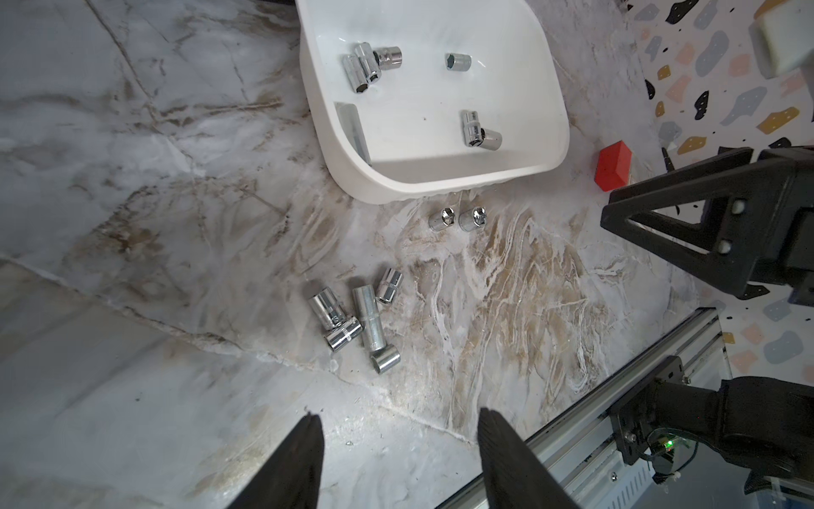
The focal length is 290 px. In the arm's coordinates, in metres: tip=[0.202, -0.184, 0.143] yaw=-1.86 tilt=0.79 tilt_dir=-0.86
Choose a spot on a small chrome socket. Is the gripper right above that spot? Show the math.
Small chrome socket: at (442, 219)
Going straight down, the gripper lands at: (315, 368)
Gap right in the picture ≈ 0.101 m
Gap up in the picture ≈ 0.114 m
Picture right, in the arm's axes = (cos(yaw), sin(yaw)) = (cos(-1.86), sin(-1.86)) = (-0.285, -0.958)
Picture up, in the arm's axes = (-sin(yaw), cos(yaw)) = (0.958, -0.285)
Move = gap right × picture right + gap up × picture up = 0.101 × (-0.285, -0.958) + 0.114 × (0.958, -0.285) = (0.080, -0.129) m
Goal = tip + move = (0.202, -0.184) + (0.080, -0.129) = (0.282, -0.313) m
Length of the move = √(0.080² + (-0.129)²) = 0.152 m
Lined up (within 0.02 m)? 0.152 ≥ 0.02, so no
